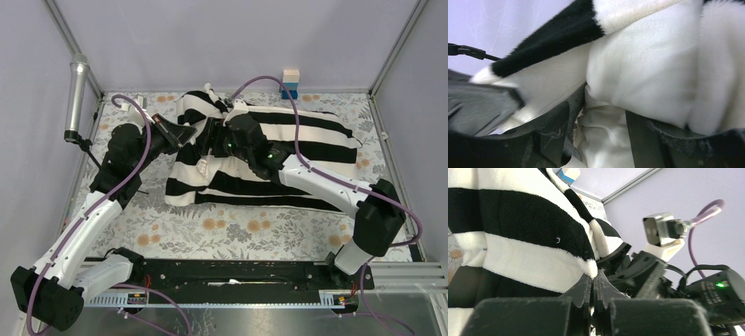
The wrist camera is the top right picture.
Prompt: Need depth of the surface at (556,11) from the camera.
A) 37.9 centimeters
B) 59.7 centimeters
Response: B

Prompt: how far between the pillow located at (644,70) and the surface at (615,61)
I need it in cm.
Response: 1.9 centimeters

Prompt: Pick the farther one: the surface at (718,53) or the surface at (613,129).
A) the surface at (613,129)
B) the surface at (718,53)
Response: A

Prompt: please estimate depth for the pillow located at (644,70)
A) 8.8 centimeters
B) 15.7 centimeters
Response: A

Prompt: Is the surface at (531,121) more distant from the camera than 23 centimeters?
A) No
B) Yes
Response: A

Prompt: Calculate the distance from the surface at (531,121) to the surface at (613,129).
A) 7.5 centimeters
B) 12.7 centimeters
Response: A

Prompt: Tell me how far into the scene the surface at (655,129) sits, measured from the camera.
A) 7.6 centimeters
B) 4.8 centimeters
Response: A

Prompt: Can you estimate how far the surface at (655,129) is from the surface at (718,53)?
A) 4.9 centimeters
B) 2.9 centimeters
Response: A

